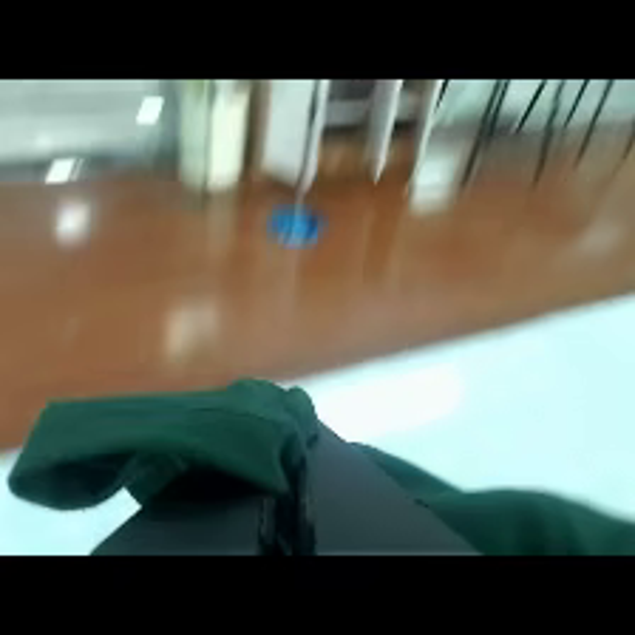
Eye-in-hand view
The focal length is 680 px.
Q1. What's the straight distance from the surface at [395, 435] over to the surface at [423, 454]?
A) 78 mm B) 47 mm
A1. B

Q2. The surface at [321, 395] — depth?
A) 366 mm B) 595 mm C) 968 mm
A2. C

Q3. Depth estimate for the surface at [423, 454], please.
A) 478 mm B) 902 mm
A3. B

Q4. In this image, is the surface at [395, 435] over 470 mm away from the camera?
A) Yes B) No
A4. A

